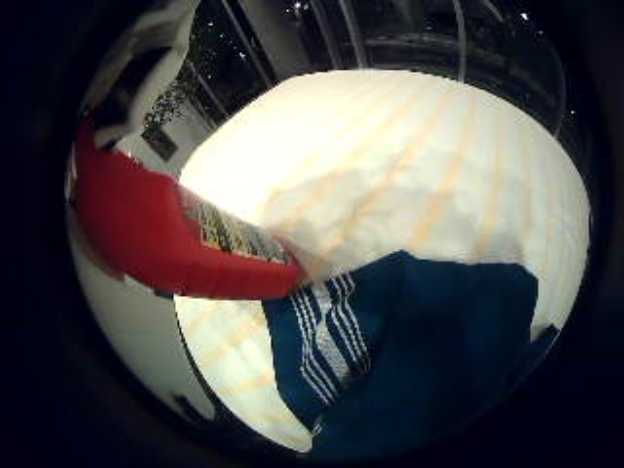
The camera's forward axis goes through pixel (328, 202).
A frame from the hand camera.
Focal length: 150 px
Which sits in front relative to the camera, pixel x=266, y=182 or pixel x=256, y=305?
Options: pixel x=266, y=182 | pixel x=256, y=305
pixel x=256, y=305
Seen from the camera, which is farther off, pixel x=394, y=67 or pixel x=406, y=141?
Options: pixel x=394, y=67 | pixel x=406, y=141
pixel x=394, y=67
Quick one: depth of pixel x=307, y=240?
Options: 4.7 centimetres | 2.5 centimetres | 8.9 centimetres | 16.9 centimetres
16.9 centimetres
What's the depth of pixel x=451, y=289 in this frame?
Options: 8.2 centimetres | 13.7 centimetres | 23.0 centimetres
8.2 centimetres
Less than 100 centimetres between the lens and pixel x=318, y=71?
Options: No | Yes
No
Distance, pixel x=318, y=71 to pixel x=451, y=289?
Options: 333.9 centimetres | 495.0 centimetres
333.9 centimetres
